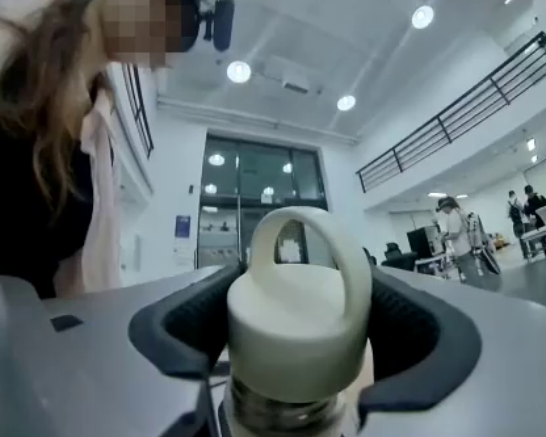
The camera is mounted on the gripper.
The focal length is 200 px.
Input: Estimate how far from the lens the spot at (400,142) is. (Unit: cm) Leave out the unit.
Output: 435.2
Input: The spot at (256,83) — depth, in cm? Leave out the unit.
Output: 440.8
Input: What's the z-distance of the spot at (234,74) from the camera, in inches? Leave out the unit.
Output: 145.1
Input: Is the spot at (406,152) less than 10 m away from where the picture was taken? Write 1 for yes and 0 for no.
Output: 1
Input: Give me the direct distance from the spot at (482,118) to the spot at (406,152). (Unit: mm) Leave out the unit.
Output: 2123
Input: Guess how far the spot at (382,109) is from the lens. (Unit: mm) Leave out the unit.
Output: 4972
